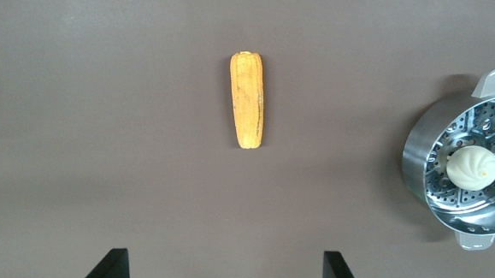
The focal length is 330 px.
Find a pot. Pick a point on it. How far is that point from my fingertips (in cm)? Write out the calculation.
Where the fingertips would meet: at (229, 258), depth ≈ 16.4 cm
Pot: at (483, 119), depth ≈ 58.2 cm
Forward = object depth - fingertip depth = 58.2 - 16.4 = 41.8 cm
Right of the fingertips ≈ 42.4 cm
Down from the fingertips ≈ -9.3 cm
Distance = √(forward² + right² + down²) = √(41.8² + 42.4² + (-9.3)²) = 60.3 cm
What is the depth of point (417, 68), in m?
0.552
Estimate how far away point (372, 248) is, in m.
0.647
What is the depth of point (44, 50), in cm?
52.9
